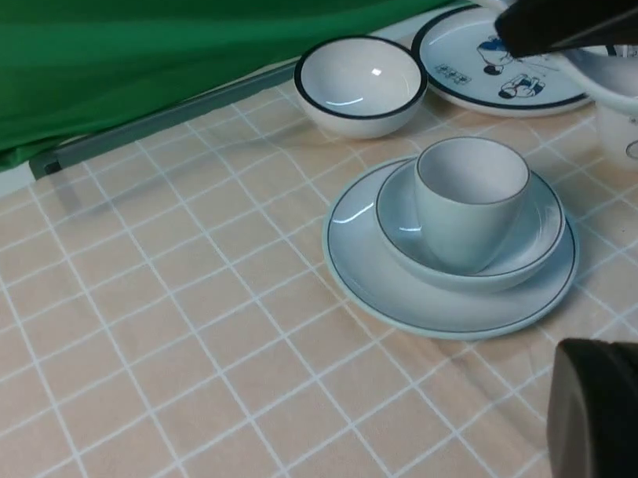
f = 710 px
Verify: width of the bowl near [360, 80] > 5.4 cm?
Yes

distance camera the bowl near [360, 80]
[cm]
63.0

